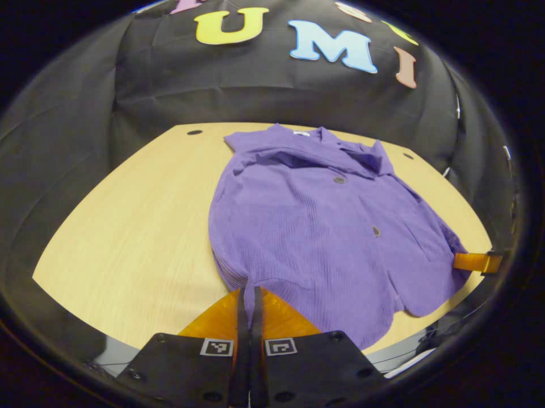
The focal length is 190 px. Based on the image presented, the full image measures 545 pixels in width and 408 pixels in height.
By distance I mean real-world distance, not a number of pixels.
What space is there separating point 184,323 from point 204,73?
95.0 cm

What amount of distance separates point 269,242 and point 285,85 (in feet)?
2.484

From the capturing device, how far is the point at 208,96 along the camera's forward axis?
66.0 centimetres

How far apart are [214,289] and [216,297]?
12 millimetres

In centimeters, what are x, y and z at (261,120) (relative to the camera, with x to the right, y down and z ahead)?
(-3.7, -43.4, 75.4)

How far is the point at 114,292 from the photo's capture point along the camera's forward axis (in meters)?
0.127

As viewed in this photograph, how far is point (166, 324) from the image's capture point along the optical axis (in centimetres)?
11.9

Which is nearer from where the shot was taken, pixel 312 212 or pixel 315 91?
pixel 312 212

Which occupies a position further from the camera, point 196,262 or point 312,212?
point 312,212

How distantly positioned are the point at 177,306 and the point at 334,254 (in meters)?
0.197

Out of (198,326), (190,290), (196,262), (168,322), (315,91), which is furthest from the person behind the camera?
(315,91)

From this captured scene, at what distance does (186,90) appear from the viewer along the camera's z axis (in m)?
0.625

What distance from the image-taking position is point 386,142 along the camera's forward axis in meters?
0.796

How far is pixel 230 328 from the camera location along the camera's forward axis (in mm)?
77

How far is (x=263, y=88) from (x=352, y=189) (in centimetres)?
64.1

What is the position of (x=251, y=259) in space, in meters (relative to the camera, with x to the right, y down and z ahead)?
(-0.022, 0.071, 0.194)

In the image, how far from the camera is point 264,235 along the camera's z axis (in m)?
0.235

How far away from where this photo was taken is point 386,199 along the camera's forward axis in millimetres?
331

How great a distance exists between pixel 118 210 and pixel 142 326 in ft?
0.776

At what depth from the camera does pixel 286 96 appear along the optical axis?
2.177 feet

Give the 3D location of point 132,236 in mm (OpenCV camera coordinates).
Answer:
(-201, 54, 202)

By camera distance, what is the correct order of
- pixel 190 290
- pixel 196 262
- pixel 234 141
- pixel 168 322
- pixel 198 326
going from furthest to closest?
1. pixel 234 141
2. pixel 196 262
3. pixel 190 290
4. pixel 168 322
5. pixel 198 326

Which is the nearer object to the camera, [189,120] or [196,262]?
[196,262]
